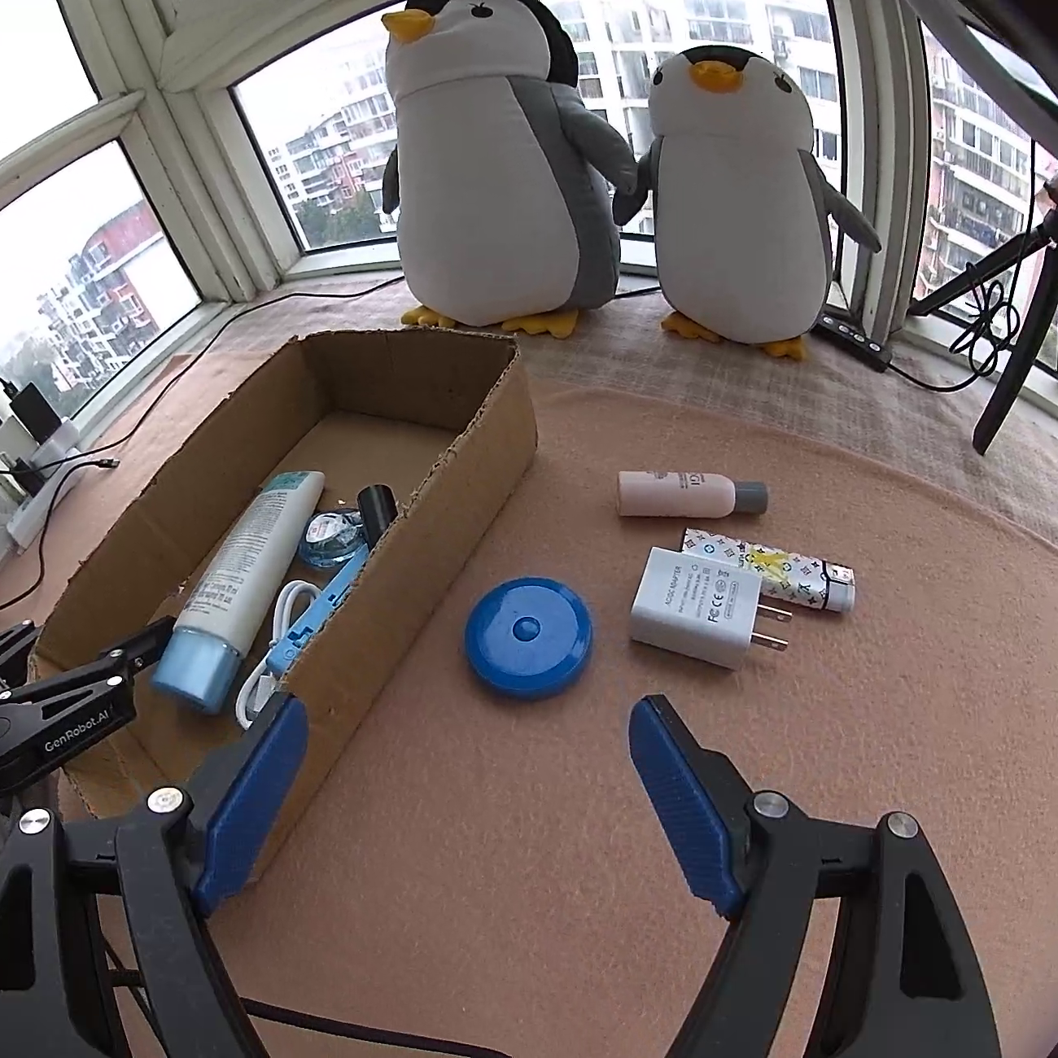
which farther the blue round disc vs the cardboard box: The cardboard box
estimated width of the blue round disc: 4.9 cm
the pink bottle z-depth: 20.9 cm
